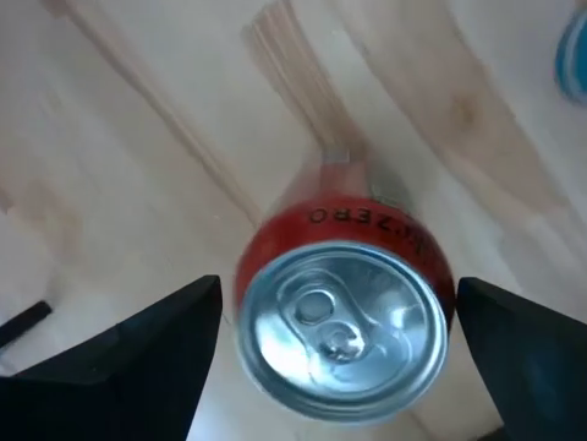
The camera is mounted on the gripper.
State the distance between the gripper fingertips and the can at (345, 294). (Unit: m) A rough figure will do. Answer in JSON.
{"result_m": 0.02}
